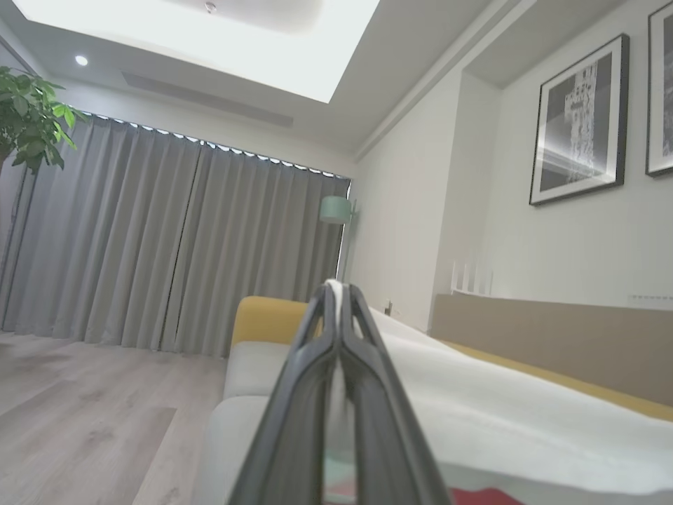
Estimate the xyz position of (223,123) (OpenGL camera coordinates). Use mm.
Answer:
(-1114, 1273, -3424)

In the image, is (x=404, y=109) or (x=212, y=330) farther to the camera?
(x=212, y=330)

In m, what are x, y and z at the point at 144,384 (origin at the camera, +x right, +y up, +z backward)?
(-1.240, -0.852, -2.137)

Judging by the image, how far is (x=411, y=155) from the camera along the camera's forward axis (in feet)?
7.87

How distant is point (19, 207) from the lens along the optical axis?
286.7 centimetres

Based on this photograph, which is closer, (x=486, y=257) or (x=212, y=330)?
(x=486, y=257)

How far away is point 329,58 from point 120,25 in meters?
1.50

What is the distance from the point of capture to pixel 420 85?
2.38 m

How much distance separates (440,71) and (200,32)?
1667 millimetres

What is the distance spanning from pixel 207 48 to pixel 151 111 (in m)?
1.05

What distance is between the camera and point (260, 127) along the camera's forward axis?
3.53 m

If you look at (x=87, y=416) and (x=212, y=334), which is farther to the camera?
(x=212, y=334)

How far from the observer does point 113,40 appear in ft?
8.29

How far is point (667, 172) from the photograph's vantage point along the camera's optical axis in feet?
3.52

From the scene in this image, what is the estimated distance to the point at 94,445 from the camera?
134.5 centimetres

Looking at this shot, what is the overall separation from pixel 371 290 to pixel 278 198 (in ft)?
5.09

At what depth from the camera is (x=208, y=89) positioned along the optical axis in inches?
118.36

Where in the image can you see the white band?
(517, 414)
